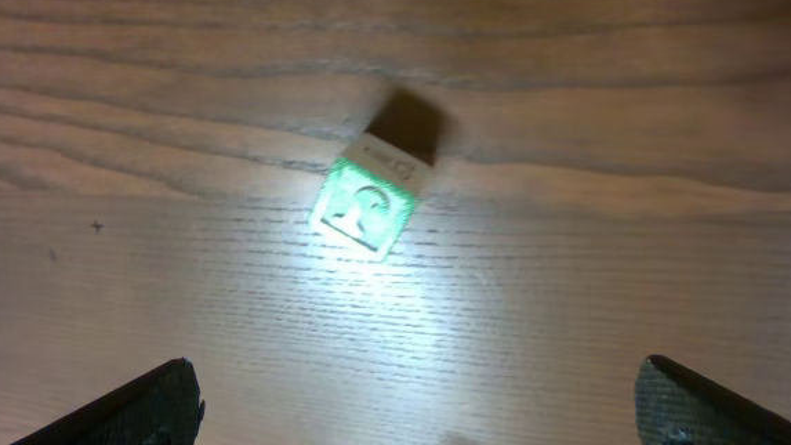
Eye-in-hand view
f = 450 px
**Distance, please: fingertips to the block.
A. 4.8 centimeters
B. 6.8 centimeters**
B

